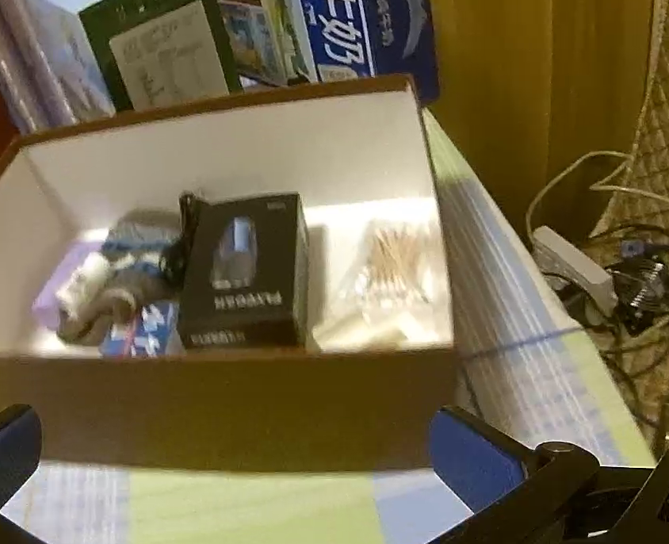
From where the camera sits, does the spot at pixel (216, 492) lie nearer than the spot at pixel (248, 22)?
yes

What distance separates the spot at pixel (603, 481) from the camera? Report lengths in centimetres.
8.4 cm

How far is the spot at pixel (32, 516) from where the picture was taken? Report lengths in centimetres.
32.8 cm

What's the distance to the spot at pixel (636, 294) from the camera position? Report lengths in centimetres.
76.4 cm

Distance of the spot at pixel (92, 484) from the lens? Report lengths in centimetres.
34.4 cm

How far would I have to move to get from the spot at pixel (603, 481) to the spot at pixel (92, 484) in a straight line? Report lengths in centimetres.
34.3 cm

